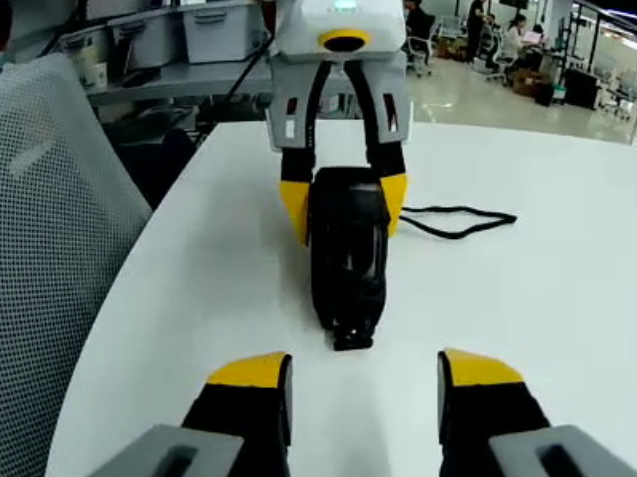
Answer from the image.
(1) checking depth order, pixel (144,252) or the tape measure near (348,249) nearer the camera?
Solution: The tape measure near (348,249) is the nearer one.
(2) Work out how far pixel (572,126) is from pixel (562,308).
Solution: About 389.5 cm, straight-line.
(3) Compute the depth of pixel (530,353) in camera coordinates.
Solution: 18.3 cm.
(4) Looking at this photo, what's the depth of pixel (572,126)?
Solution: 281.5 cm, roughly.
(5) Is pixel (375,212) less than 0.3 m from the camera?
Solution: Yes.
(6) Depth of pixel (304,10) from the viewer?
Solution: Maybe 14.1 cm.
